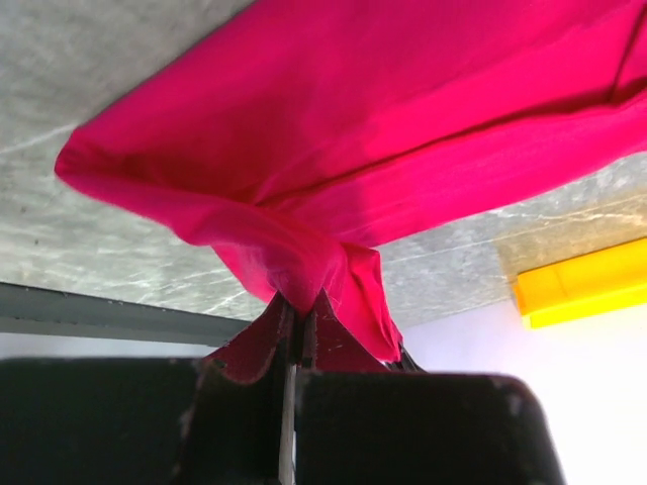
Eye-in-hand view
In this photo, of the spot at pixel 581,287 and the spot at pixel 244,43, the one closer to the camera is the spot at pixel 244,43.
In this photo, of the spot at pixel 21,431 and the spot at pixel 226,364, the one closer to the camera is the spot at pixel 21,431.
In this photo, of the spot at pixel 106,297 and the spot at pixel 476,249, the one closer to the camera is the spot at pixel 106,297.
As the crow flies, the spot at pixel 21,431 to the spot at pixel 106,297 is 398 mm.
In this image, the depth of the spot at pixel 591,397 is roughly 689 mm.
